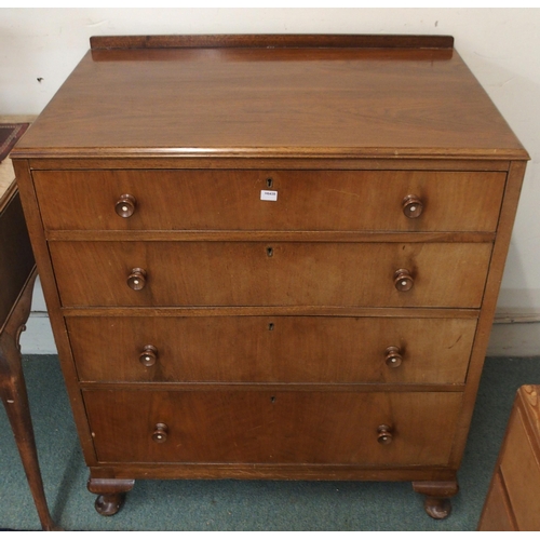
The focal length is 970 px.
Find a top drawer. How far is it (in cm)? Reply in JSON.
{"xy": [267, 215], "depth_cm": 171.9}
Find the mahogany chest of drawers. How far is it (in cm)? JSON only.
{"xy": [272, 256], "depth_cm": 177.1}
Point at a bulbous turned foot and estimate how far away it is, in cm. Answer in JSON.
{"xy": [436, 497], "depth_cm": 213.7}
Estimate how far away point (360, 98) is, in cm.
180.5
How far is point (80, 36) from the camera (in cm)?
208.5
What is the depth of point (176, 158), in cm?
165.1
